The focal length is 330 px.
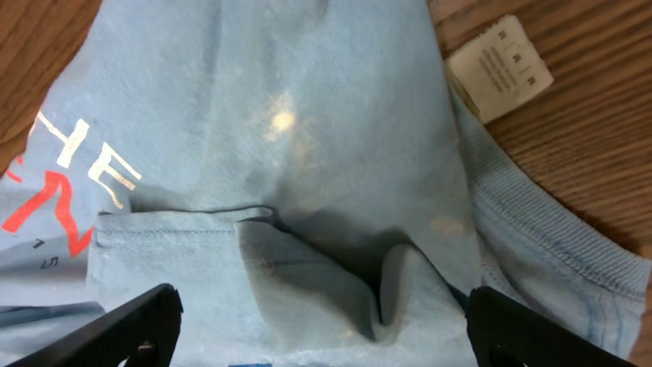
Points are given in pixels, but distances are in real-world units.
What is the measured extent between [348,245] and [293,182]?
39 mm

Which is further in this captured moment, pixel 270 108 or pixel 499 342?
pixel 270 108

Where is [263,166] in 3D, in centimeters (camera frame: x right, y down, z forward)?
(-2.6, -0.7, 14.3)

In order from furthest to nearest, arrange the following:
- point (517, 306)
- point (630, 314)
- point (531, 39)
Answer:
point (630, 314) → point (531, 39) → point (517, 306)

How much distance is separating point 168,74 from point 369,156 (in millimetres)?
90

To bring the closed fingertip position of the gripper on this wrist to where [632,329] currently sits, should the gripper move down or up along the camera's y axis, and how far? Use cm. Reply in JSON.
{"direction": "down", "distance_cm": 2.4}

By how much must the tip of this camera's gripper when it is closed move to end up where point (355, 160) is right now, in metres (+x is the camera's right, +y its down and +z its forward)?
(0.013, -0.043, 0.037)

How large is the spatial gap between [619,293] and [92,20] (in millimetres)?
242

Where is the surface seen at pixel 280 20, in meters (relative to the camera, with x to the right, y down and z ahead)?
(-0.015, -0.057, 0.117)

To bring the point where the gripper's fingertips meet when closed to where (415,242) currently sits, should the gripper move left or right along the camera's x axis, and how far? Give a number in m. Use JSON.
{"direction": "right", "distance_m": 0.039}

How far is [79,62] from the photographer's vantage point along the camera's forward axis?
5.72 inches

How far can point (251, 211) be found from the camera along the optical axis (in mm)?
154

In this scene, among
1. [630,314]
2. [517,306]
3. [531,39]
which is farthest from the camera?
[630,314]

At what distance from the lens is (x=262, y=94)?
0.131 metres

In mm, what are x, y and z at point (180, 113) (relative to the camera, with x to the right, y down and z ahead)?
(-62, -30, 144)

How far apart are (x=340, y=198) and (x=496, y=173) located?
61 millimetres

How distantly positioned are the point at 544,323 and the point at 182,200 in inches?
5.95

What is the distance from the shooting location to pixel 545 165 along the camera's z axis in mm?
117

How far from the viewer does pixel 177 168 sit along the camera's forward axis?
0.510ft

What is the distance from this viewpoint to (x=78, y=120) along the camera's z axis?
0.156 metres

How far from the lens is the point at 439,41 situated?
0.110 meters

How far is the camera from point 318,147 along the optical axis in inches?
5.27

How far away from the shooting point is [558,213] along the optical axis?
12.2 cm

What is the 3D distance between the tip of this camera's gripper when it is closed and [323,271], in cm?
5.5

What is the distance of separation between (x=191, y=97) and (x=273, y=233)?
6.9cm

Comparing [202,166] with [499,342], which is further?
[202,166]

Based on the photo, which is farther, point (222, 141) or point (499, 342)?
point (222, 141)
